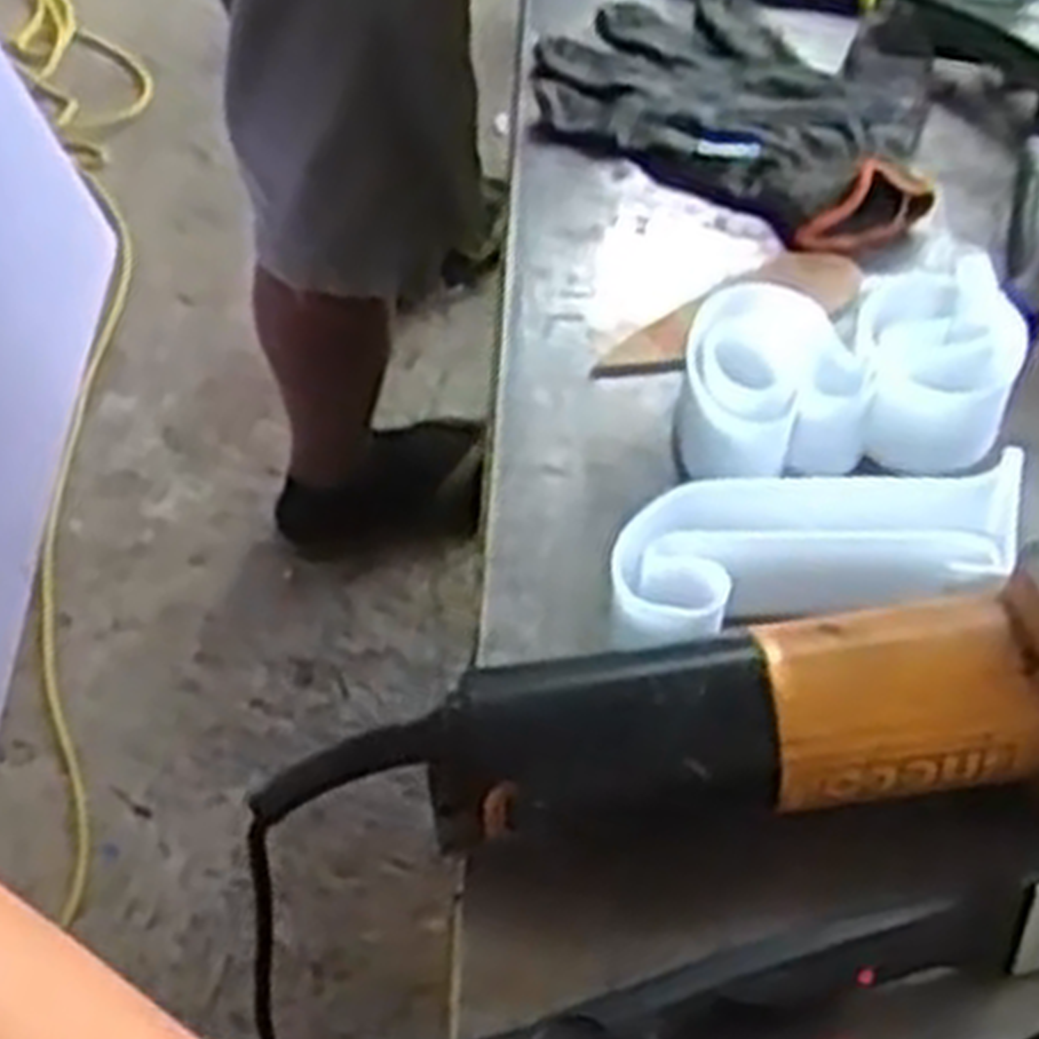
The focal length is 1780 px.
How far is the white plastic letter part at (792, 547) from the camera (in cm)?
60.2
